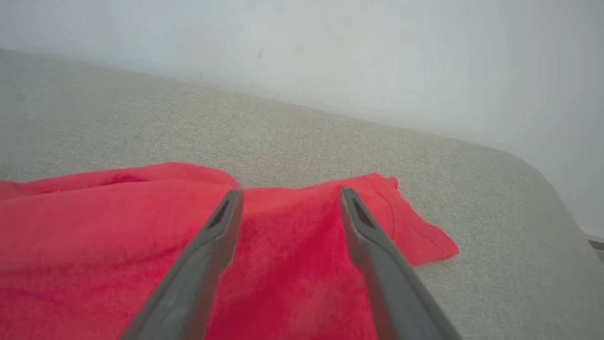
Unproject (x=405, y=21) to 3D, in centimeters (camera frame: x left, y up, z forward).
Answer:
(-15.7, 22.6, 38.1)

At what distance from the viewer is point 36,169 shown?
0.194 m

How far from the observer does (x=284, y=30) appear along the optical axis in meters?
0.416

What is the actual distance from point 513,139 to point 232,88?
0.576m

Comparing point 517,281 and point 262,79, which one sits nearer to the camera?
point 517,281

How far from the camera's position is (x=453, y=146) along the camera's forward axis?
34.6 centimetres

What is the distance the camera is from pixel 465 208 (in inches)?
9.93

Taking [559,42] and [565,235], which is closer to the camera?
[565,235]

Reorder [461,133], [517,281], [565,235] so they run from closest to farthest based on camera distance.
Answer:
[517,281] → [565,235] → [461,133]

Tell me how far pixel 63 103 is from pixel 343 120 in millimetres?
330

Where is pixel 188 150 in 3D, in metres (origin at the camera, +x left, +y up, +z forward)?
(0.111, 0.019, 0.239)

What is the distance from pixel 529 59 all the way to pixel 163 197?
1.789ft

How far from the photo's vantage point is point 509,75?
0.407 metres

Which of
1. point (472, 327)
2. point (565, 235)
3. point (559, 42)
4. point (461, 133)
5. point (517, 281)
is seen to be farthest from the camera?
point (461, 133)

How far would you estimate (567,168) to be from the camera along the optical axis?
0.506m

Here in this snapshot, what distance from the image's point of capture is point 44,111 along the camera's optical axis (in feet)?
0.802

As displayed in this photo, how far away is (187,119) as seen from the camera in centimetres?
27.4

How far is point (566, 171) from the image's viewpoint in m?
0.513

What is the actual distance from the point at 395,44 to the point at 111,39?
0.522 m

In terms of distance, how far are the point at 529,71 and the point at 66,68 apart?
0.694 m

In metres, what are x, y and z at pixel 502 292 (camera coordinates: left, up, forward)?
(-0.171, -0.103, 0.193)

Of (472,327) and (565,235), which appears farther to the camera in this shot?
(565,235)

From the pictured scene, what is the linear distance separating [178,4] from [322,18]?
0.782 feet
